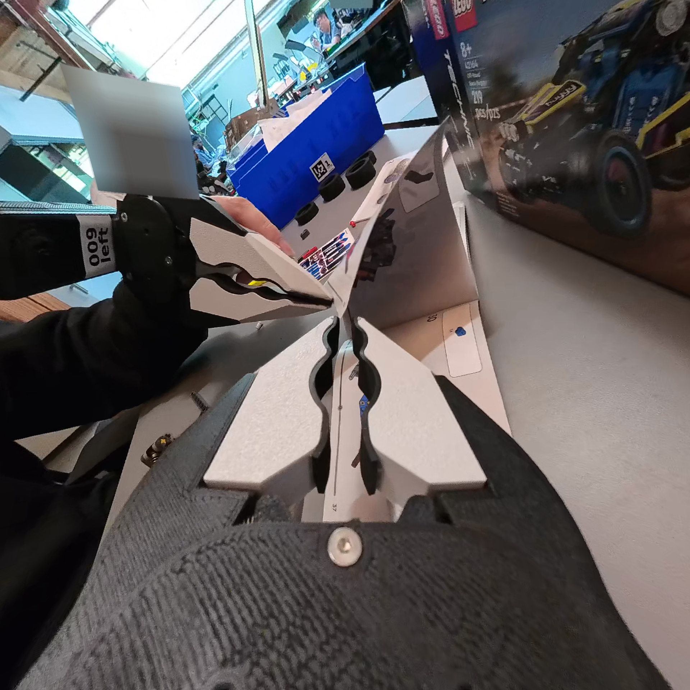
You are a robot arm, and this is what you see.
sensor-to-point 597,249 distance:
15.5 centimetres
point 214,182 to point 116,595 depth separation:
129.0 centimetres
point 592,126 z-depth:
11.6 centimetres
point 38,162 distance to camera:
406.3 centimetres
distance from camera to point 113,377:
34.5 centimetres
